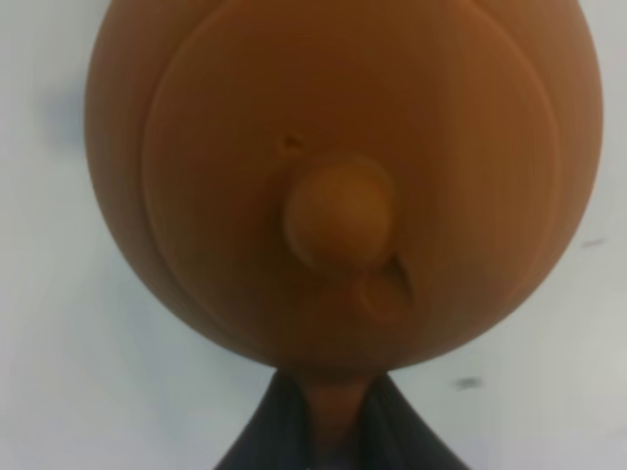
Is the spot at pixel column 245, row 372 more distant from the camera than 18 cm?
[A] No [B] Yes
-> B
I'd like the distance from the camera to the spot at pixel column 22, row 122.
[A] 16.9 cm [B] 26.1 cm
-> B
In this image, is the spot at pixel column 76, row 249 over 16 cm away from the camera?
[A] No [B] Yes
-> B
what's the real distance the spot at pixel column 76, row 249 to the spot at pixel column 22, row 122
[A] 5.9 cm [B] 24.9 cm [C] 2.9 cm [D] 12.2 cm
-> A
